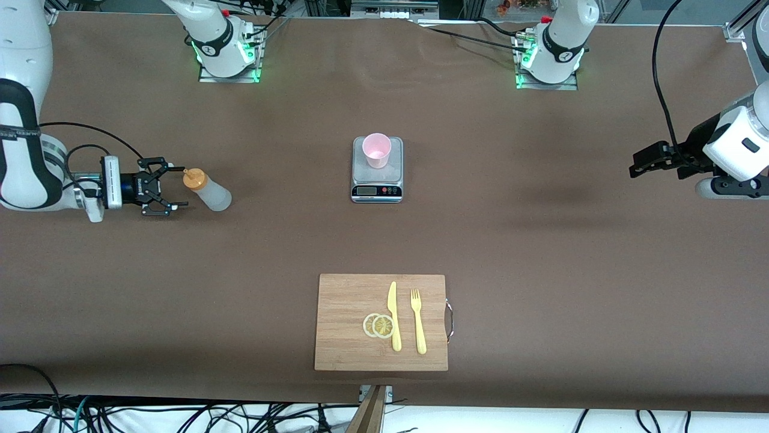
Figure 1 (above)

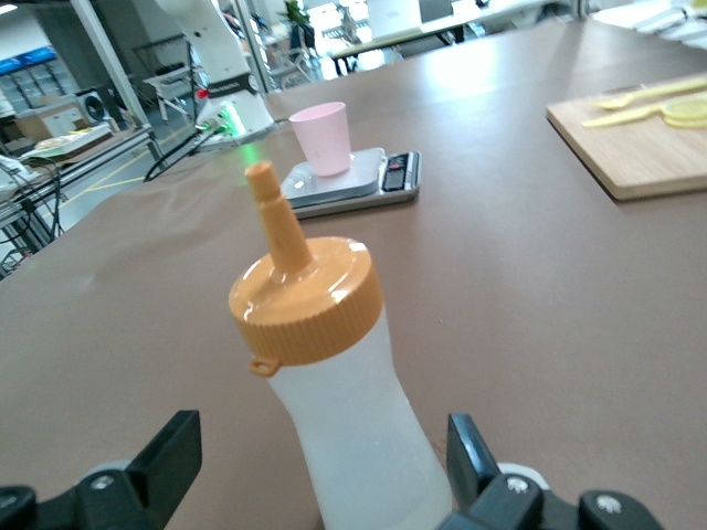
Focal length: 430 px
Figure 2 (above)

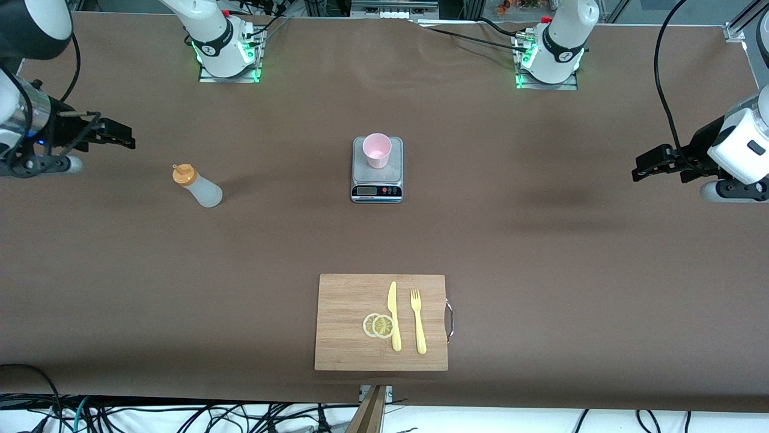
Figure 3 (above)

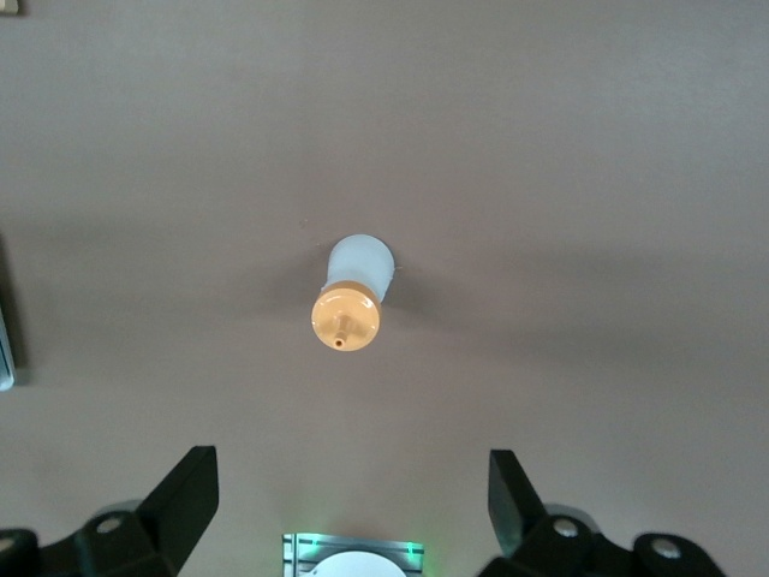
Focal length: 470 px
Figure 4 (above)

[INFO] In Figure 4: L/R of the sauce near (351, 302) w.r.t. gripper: left
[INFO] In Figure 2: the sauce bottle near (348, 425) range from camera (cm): 15.5
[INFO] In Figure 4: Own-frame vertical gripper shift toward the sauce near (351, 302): up
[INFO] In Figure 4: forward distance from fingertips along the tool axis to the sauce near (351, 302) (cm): 19.6
